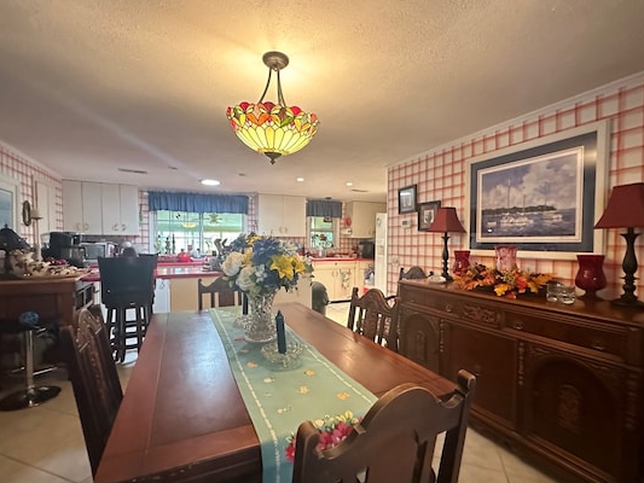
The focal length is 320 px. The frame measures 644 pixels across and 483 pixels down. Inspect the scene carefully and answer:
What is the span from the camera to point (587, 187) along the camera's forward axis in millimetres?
2041

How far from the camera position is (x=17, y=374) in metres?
2.70

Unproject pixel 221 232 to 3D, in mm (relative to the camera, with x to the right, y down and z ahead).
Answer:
(-2072, -174, 6575)

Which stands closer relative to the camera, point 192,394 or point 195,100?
point 192,394

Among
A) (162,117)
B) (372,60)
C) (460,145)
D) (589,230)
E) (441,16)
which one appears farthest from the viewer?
(460,145)

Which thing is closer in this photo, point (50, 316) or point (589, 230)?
point (589, 230)

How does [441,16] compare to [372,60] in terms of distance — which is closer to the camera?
[441,16]

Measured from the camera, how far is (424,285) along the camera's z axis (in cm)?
251

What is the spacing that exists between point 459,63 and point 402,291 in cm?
170

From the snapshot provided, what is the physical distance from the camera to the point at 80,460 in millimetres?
1788

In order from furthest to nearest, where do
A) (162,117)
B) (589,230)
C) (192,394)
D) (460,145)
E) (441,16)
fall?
(460,145) > (162,117) > (589,230) > (441,16) > (192,394)

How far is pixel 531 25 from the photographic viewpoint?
140 centimetres

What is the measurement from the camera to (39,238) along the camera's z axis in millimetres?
3820

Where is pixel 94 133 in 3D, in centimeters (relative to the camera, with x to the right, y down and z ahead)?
(-197, -93, 280)

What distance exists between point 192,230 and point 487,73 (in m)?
5.82

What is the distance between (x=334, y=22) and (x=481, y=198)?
6.40 ft

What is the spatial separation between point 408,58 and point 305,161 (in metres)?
2.24

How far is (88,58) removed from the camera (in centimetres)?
165

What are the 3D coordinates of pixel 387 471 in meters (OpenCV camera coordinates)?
(0.14, 0.49, 0.65)

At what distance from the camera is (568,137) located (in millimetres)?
2137

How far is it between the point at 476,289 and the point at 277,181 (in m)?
3.65

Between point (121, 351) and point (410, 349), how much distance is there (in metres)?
2.86

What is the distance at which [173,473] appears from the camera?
0.72 m
